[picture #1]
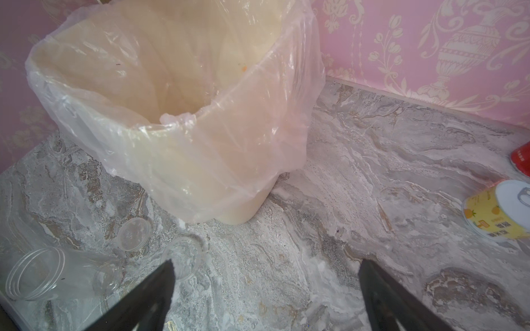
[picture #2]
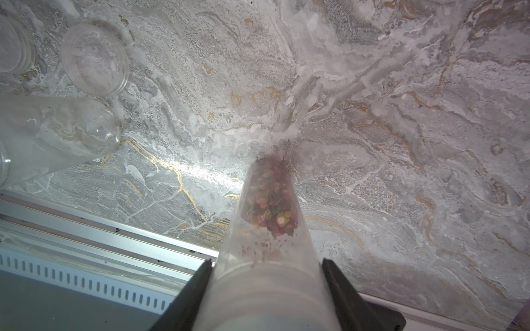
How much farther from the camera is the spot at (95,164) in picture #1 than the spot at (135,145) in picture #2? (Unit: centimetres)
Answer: 20.5 centimeters
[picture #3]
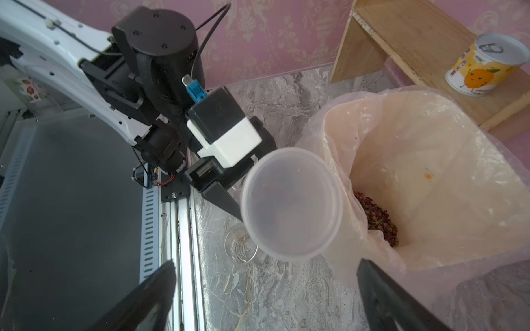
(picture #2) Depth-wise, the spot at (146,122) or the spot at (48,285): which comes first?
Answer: The spot at (146,122)
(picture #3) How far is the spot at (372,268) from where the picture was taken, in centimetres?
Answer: 8.3 centimeters
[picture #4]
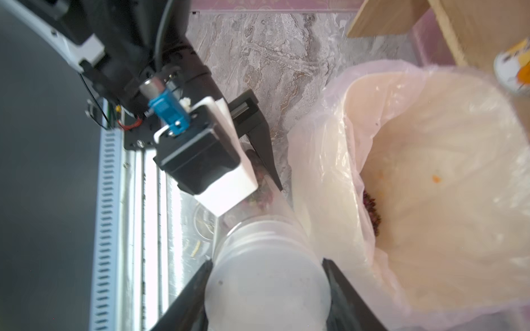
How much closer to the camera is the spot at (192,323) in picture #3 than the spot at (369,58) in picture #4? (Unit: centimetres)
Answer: 15.3 centimeters
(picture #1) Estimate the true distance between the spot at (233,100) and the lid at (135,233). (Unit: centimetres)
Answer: 35.5 centimeters
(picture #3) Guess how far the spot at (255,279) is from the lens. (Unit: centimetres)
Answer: 41.1 centimeters
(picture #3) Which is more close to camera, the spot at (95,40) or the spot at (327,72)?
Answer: The spot at (95,40)
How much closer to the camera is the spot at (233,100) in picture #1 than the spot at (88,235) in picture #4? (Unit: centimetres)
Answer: 24.2 centimeters
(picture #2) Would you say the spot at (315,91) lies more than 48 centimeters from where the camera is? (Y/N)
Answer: N
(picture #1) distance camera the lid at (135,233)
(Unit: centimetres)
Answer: 35.4 centimeters
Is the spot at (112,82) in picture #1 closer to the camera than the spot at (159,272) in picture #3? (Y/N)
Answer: N
